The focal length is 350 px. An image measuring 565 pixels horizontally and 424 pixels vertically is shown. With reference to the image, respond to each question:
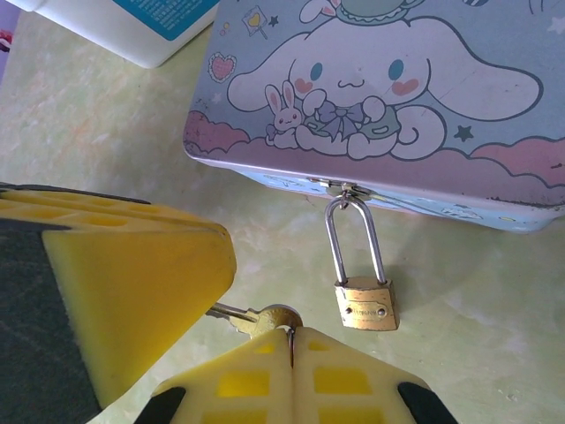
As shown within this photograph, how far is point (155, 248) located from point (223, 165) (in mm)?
107

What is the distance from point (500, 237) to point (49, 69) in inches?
21.18

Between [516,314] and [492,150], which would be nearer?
[492,150]

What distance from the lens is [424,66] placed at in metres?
0.126

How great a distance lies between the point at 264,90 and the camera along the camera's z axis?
163 millimetres

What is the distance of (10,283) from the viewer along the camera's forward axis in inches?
2.31

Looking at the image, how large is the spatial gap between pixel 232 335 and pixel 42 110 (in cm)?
40.2

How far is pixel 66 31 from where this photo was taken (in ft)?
1.447

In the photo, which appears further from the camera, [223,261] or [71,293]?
[223,261]

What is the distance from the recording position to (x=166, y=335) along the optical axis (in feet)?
0.241

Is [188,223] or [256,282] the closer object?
[188,223]

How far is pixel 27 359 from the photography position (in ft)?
0.200

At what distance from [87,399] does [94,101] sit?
393 mm

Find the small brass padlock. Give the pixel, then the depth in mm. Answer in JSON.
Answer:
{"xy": [364, 303], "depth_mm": 176}

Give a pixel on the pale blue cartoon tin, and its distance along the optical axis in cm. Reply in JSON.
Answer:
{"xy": [380, 79], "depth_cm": 13.4}

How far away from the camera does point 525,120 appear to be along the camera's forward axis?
107 mm

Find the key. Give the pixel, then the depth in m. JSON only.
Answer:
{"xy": [260, 319], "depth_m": 0.096}

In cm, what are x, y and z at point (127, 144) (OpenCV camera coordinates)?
(-15.3, -6.6, 33.2)

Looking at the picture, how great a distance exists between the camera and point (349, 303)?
18.1 cm

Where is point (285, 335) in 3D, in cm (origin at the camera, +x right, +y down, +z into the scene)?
(0.0, 3.0, 8.5)
